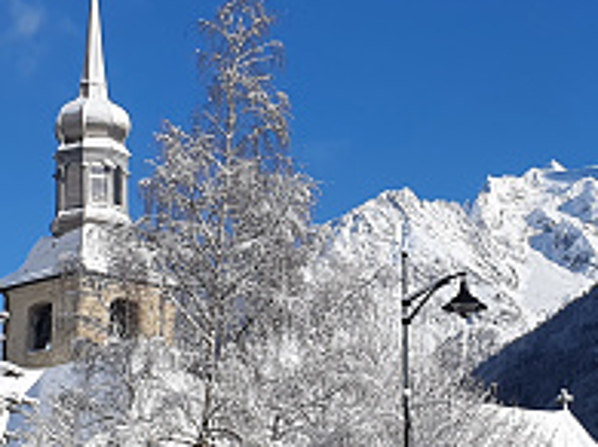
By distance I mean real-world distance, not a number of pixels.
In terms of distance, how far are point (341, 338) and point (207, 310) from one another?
7.69 feet

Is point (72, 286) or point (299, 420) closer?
point (299, 420)

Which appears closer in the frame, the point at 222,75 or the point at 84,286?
the point at 222,75

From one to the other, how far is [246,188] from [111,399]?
4.03 metres

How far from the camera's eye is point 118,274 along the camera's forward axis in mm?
25181

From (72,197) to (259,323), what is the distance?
73.7 ft

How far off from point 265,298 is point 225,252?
99cm

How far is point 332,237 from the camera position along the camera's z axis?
2621cm

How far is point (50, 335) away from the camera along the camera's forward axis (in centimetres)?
4753

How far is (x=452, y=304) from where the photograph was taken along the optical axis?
16.7 m

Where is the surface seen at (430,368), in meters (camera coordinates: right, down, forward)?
(2.39, 2.64, 26.25)

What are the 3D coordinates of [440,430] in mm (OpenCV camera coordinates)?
(2424, 3552, 24861)

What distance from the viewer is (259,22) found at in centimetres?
2585

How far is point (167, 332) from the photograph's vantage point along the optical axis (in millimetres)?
26605

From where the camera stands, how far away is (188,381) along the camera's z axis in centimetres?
2396

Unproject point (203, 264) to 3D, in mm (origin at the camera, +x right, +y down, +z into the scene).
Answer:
(-1531, 672, 23996)

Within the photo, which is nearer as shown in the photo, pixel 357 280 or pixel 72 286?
pixel 357 280

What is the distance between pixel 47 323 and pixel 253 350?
2510cm

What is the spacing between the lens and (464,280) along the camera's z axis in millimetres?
17061

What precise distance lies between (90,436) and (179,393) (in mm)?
1548

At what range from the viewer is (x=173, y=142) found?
24.5 metres
